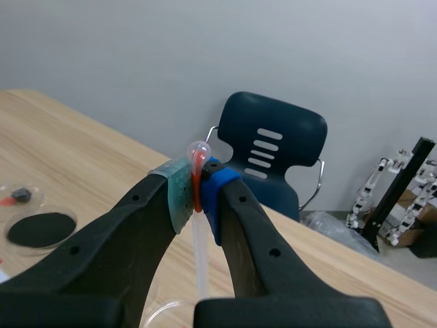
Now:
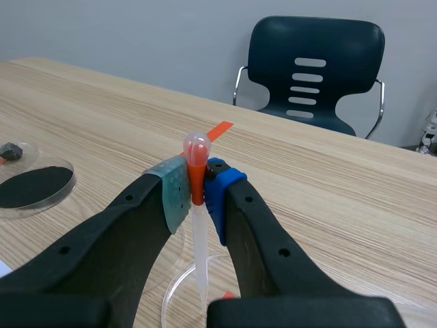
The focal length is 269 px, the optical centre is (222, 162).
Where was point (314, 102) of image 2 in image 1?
[269, 165]
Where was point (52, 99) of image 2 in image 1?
[51, 142]
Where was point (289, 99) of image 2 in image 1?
[249, 159]
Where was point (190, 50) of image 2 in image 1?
[171, 103]
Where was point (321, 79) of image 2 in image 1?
[276, 149]
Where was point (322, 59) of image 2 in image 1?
[280, 133]
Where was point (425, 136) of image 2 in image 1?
[355, 205]
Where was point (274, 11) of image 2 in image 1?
[247, 87]
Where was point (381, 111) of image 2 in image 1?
[319, 184]
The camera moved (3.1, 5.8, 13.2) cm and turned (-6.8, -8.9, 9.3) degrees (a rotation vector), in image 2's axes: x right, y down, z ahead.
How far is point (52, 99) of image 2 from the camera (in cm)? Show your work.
Same point in image 1: (51, 142)
Lens distortion: small
With the camera's turn undone = (51, 142) rotated by (6.8, 8.9, -9.3) degrees = (100, 135)
Disparity in x = 100 - 52 = 48 px
Pixels from centre = 100 - 222 = -122 px
Depth = (focal length · move right - pixels from centre · move ahead) / disparity = (269 · 3.1 - (-122) · 13.2) / 48 = (833.9 - (-1610.4)) / 48 = 2444.3 / 48 = 50.9 cm
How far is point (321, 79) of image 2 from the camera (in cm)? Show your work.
Same point in image 1: (276, 149)
Lens distortion: small
With the camera's turn undone = (276, 149) rotated by (6.8, 8.9, -9.3) degrees = (317, 103)
Disparity in y = 103 - 79 = 24 px
Pixels from centre = 103 - 162 = -59 px
Depth = (focal length · move down - pixels from centre · move ahead) / disparity = (269 · 5.8 - (-59) · 13.2) / 24 = (1560.2 - (-778.8)) / 24 = 2339 / 24 = 97.5 cm
